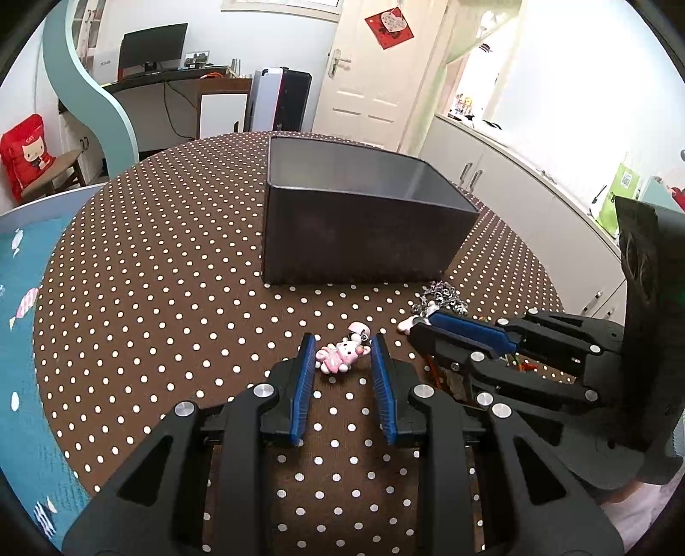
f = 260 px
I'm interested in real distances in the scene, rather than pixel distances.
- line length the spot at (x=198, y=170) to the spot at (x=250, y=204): 10.5 cm
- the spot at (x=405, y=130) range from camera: 208.0 cm
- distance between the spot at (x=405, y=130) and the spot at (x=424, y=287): 235.5 cm
